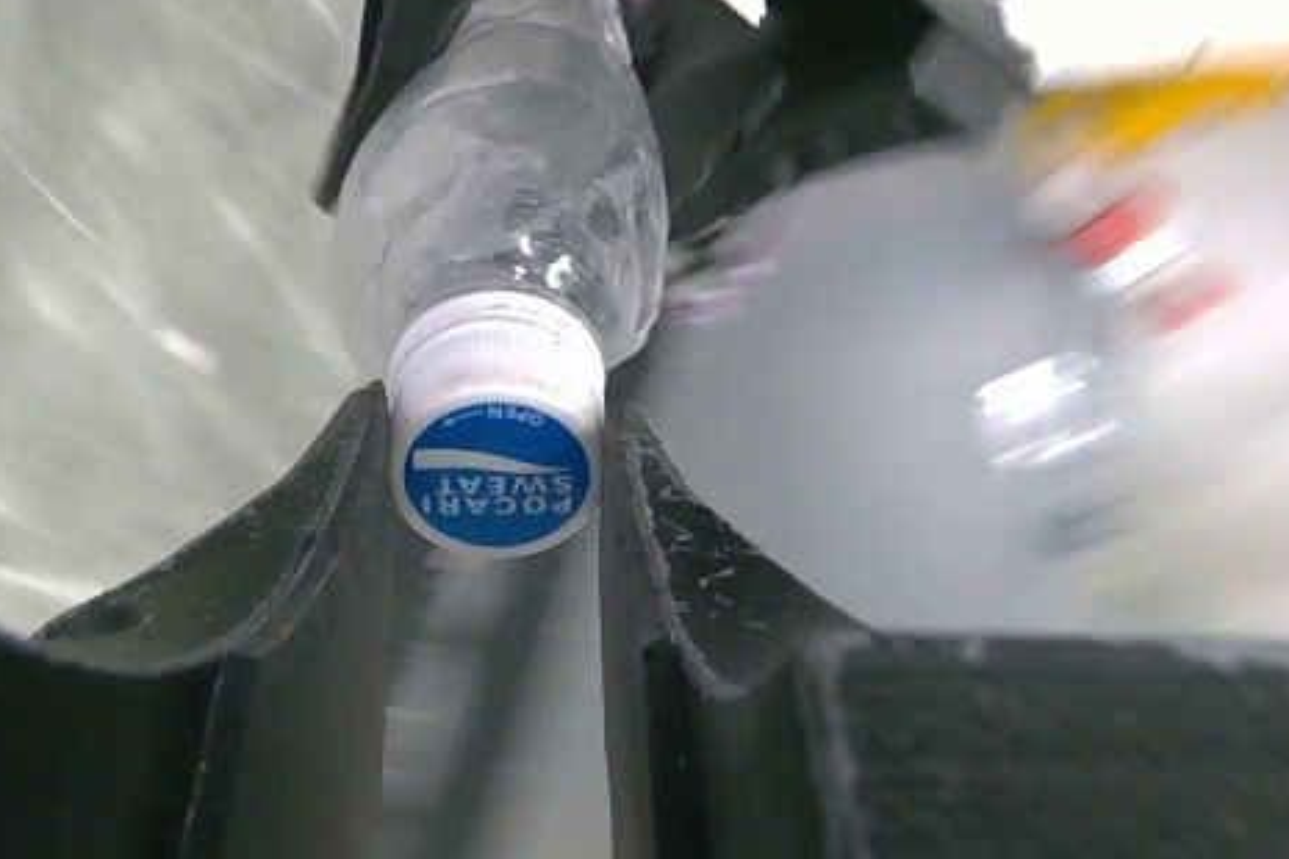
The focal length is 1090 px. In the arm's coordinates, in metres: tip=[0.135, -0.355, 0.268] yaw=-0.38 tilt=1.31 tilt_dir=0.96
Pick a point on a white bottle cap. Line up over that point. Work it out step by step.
White bottle cap: at (494, 375)
Spot straight below the gripper: (22, 557)
Gap right in the picture ≈ -0.011 m (measured parallel to the ground, though from here the point appears right of the landing spot)
Gap up in the picture ≈ 0.002 m
Picture right, in the arm's axes = (cos(yaw), sin(yaw)) = (cos(-0.38), sin(-0.38)) = (0.929, -0.371)
Picture up, in the arm's axes = (-sin(yaw), cos(yaw)) = (0.371, 0.929)
Move = gap right × picture right + gap up × picture up = -0.011 × (0.929, -0.371) + 0.002 × (0.371, 0.929) = (-0.009, 0.006) m
Target = tip + move = (0.135, -0.355) + (-0.009, 0.006) = (0.126, -0.349) m
Distance to move = √((-0.009)² + 0.006²) = 0.011 m
Lined up to begin with (within 0.02 m)? 0.011 < 0.02, so yes
